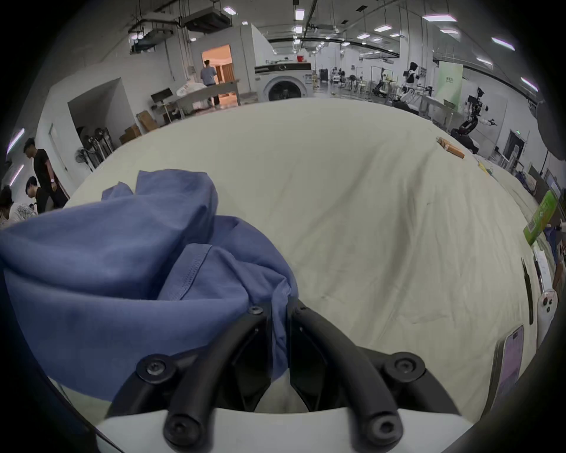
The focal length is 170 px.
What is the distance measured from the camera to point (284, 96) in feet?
4.922

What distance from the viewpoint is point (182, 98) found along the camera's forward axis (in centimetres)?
129.3

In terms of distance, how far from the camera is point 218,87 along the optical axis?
128.0cm

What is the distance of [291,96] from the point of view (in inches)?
58.78

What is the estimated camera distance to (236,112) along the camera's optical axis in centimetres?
52.9

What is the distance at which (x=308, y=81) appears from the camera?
50.38 inches

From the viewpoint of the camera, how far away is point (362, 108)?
0.492 m

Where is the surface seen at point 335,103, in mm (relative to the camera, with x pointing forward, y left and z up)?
(550, -219, 514)

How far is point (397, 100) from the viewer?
2786 millimetres

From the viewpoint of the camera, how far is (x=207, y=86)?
4.048ft
